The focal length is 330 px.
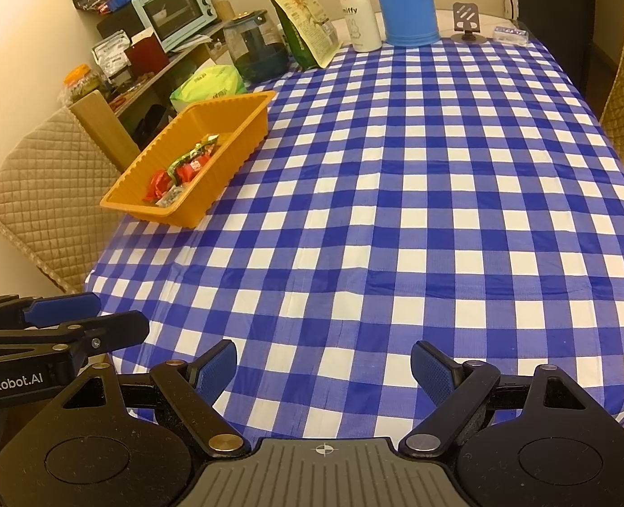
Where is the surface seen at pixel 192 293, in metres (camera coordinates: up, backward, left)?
(-0.045, -0.373, 0.139)

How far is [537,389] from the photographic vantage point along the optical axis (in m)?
0.064

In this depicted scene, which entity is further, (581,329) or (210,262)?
(210,262)

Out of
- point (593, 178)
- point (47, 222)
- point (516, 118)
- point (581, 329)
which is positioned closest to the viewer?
point (581, 329)

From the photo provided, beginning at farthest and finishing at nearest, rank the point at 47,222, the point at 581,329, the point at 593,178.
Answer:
1. the point at 47,222
2. the point at 593,178
3. the point at 581,329

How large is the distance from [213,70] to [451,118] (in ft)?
1.597

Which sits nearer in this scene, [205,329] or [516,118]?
[205,329]

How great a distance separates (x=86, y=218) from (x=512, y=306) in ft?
3.692

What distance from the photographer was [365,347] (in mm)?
277

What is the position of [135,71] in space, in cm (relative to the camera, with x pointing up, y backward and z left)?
(67.6, -98.9, 65.4)

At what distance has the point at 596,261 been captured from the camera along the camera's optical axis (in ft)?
0.818

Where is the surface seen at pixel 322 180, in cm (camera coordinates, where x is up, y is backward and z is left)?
(9.2, -42.2, -1.3)

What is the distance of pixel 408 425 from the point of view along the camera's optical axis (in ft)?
0.742

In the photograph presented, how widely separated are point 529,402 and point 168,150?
61.9cm

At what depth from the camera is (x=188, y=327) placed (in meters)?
0.347

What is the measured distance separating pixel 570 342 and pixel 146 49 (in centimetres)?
133.3

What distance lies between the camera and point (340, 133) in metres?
0.474

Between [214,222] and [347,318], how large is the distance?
23.4 cm

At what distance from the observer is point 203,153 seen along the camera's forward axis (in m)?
0.525

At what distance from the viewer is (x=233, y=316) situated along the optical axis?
0.339m

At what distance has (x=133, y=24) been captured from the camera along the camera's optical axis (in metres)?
0.955

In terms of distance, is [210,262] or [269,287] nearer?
[269,287]

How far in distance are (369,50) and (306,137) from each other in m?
0.346
